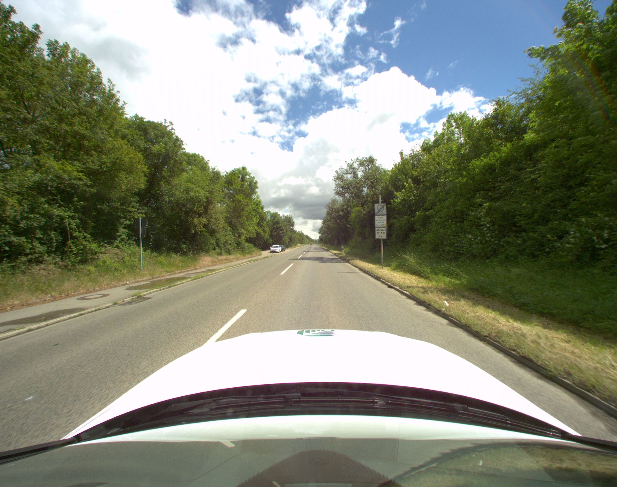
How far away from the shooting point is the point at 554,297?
486 cm

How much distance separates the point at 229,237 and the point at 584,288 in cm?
2361

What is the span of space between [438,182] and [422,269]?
24.3 feet

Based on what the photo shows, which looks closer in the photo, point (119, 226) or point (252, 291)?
point (252, 291)

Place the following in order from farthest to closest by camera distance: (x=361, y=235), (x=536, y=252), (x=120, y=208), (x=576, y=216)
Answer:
(x=361, y=235) → (x=120, y=208) → (x=536, y=252) → (x=576, y=216)

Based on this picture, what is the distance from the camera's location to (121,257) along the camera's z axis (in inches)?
484

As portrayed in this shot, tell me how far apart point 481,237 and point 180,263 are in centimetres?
1707

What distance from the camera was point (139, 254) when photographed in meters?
13.6

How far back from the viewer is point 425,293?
5.76 m

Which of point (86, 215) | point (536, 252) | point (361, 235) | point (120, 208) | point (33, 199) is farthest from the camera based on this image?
point (361, 235)

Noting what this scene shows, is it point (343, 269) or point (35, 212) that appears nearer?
point (35, 212)

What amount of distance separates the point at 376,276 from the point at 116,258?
42.9 ft

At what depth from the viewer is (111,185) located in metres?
10.6

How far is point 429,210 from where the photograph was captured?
15.4 m

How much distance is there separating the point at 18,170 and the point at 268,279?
396 inches

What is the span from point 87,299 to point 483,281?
12.2m

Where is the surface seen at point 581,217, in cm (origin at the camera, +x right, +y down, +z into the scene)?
(697, -62, 598)

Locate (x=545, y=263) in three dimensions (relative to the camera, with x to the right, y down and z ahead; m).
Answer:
(6.91, 0.64, 6.85)

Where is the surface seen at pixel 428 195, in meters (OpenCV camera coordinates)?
(7.93, -3.13, 15.84)

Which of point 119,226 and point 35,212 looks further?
point 119,226

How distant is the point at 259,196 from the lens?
30.9m

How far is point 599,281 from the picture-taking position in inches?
200

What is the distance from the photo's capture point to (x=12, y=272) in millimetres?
7597
